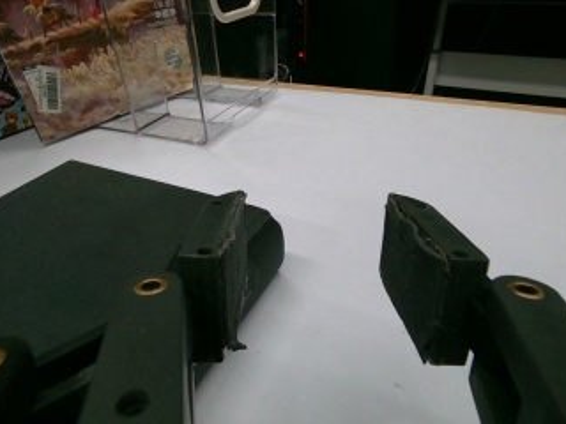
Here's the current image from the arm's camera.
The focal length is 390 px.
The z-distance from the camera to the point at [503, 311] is 6 cm.
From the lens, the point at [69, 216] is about 20 cm away.
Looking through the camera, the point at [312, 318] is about 18 cm away.
